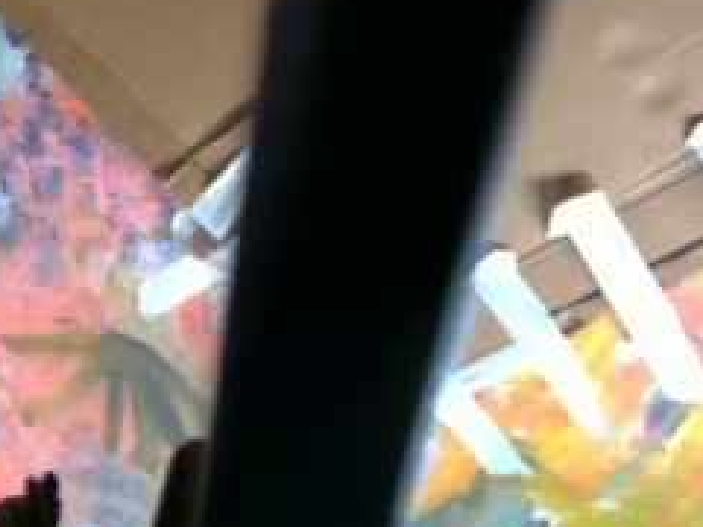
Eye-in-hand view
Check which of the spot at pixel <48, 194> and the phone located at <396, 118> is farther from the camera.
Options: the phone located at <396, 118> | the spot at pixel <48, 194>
the spot at pixel <48, 194>

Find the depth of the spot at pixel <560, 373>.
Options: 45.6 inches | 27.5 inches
45.6 inches

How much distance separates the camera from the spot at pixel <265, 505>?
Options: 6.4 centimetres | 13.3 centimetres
6.4 centimetres

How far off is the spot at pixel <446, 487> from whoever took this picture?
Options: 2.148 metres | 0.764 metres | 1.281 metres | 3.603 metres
1.281 metres

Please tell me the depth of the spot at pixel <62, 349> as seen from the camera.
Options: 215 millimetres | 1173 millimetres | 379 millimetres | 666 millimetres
1173 millimetres

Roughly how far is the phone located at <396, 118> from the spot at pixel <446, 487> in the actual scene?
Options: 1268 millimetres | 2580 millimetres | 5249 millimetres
1268 millimetres

